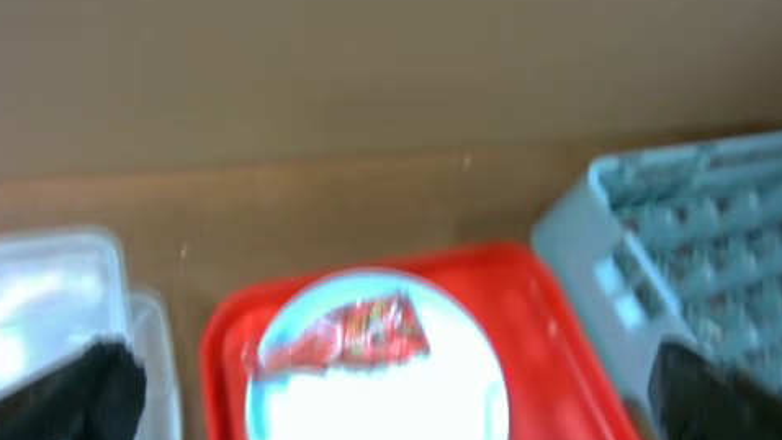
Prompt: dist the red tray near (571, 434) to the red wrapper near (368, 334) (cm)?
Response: about 17.4 centimeters

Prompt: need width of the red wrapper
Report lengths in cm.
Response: about 4.2 centimeters

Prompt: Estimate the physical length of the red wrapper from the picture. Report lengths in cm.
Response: about 11.5 centimeters

